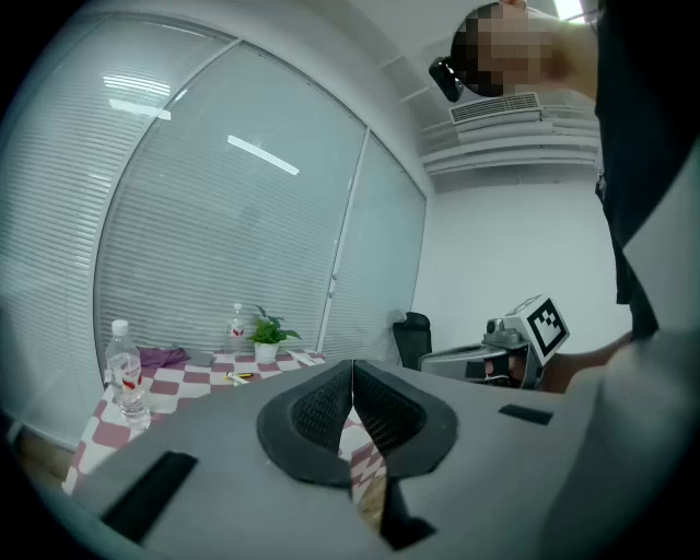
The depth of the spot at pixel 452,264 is 158.7cm.
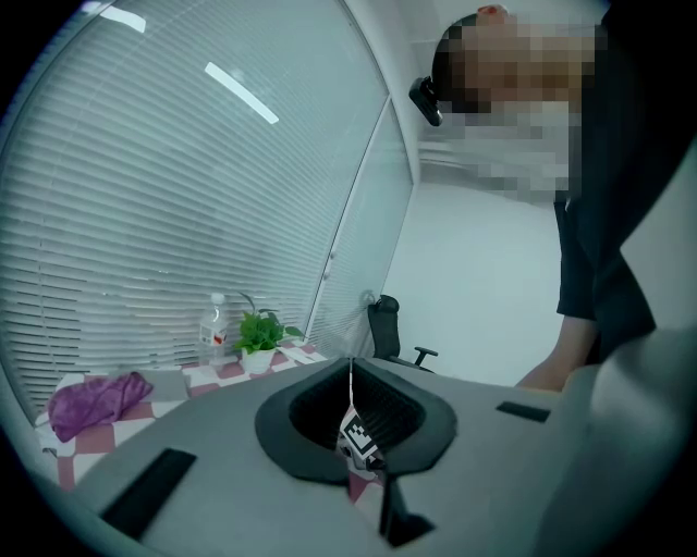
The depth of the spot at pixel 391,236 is 161.4cm.
